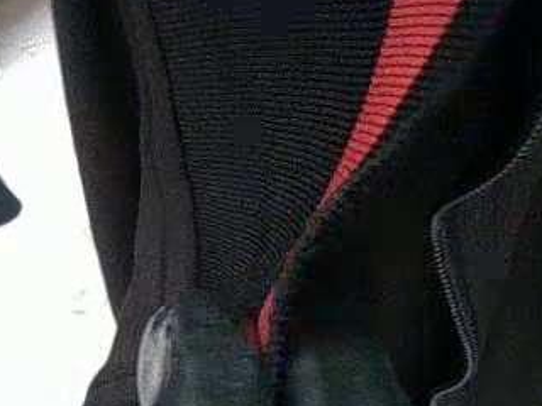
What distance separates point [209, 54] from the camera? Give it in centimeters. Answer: 10.4
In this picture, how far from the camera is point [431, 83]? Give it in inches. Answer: 2.9
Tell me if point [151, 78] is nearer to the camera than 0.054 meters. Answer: No.
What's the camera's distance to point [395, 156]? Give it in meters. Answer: 0.076
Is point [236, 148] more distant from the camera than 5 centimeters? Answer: Yes.
